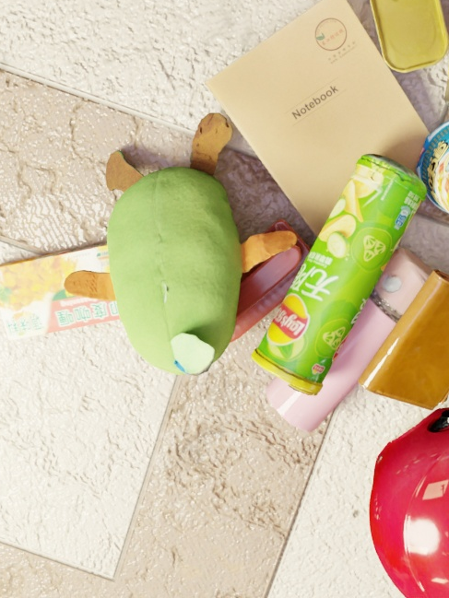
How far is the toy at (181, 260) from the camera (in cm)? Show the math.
Edge pixels: (225, 116), (92, 298)
Physical size across the line of sight ≈ 20.7 cm
Size in the image = √((225 - 92)² + (298 - 116)²) = 225 px
Focal length ≈ 850 px
Depth = focal length × physical size / size in the image = 850 × 20.7 / 225 = 78.2 cm
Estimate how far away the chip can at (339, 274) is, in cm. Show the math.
Edge pixels: (399, 164), (281, 379)
Physical size across the line of sight ≈ 22.2 cm
Size in the image = √((399 - 281)² + (379 - 164)²) = 245 px
Depth = focal length × physical size / size in the image = 850 × 22.2 / 245 = 77.0 cm
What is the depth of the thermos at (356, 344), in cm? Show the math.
Edge pixels: (426, 265), (281, 418)
Physical size across the line of sight ≈ 20.6 cm
Size in the image = √((426 - 281)² + (418 - 265)²) = 211 px
Depth = focal length × physical size / size in the image = 850 × 20.6 / 211 = 83.0 cm
